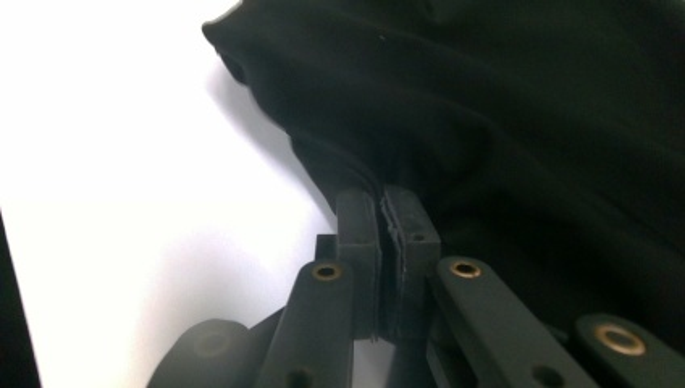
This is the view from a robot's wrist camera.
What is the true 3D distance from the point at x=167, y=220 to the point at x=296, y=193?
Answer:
0.050 metres
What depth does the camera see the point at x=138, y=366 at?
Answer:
0.106 metres
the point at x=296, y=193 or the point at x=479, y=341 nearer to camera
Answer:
the point at x=479, y=341
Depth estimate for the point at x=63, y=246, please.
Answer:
0.120 metres
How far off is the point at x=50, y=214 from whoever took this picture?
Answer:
0.124 metres
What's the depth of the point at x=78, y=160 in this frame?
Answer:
0.133 metres
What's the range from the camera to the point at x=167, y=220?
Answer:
0.124 metres
